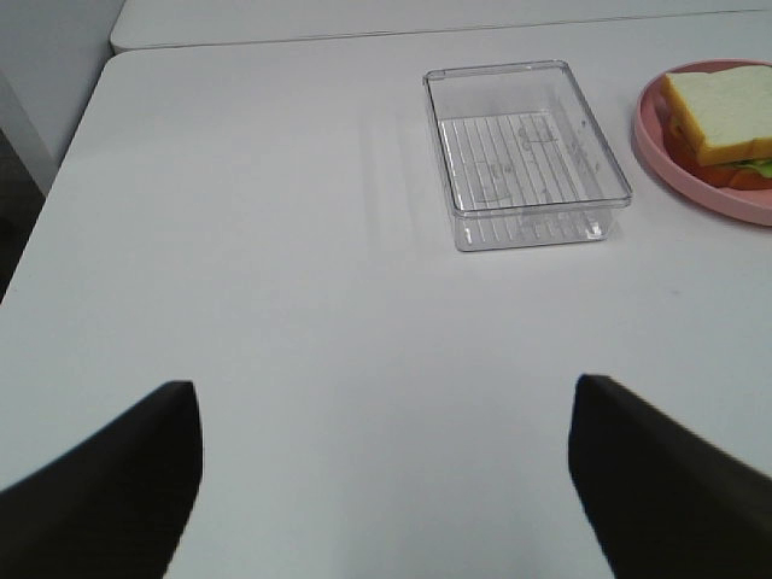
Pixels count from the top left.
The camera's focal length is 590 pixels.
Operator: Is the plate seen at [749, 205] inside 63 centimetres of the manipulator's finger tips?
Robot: yes
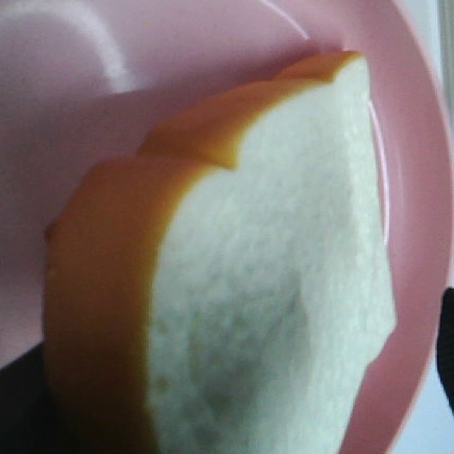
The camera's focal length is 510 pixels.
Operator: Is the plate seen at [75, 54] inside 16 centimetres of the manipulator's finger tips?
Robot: yes
